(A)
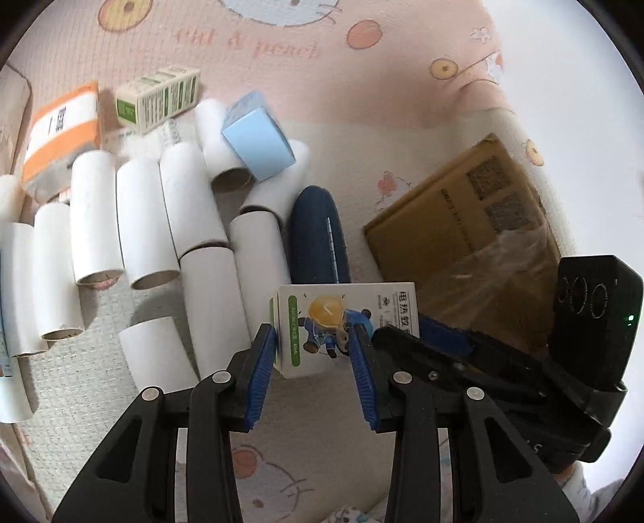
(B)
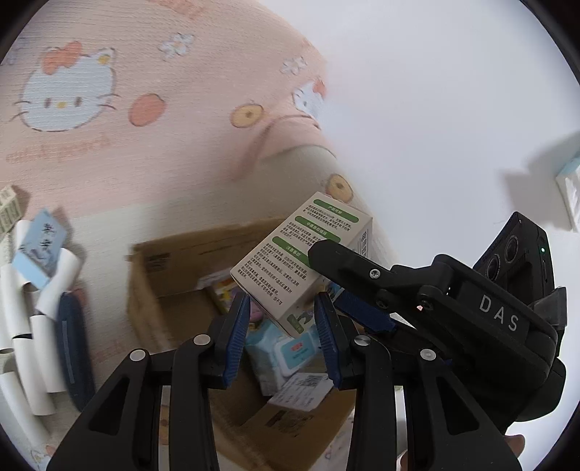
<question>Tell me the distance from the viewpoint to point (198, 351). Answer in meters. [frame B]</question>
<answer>around 0.072 m</answer>
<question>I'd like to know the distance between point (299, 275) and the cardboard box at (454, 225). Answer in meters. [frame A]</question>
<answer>around 0.143 m</answer>
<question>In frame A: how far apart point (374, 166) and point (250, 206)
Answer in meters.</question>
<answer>around 0.243 m</answer>
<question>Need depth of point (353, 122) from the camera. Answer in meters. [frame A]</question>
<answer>around 0.378 m</answer>
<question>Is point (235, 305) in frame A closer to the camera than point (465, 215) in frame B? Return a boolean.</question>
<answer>true</answer>
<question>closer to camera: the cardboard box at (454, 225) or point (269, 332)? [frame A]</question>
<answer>point (269, 332)</answer>
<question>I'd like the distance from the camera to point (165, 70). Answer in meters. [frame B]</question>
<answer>around 0.242 m</answer>
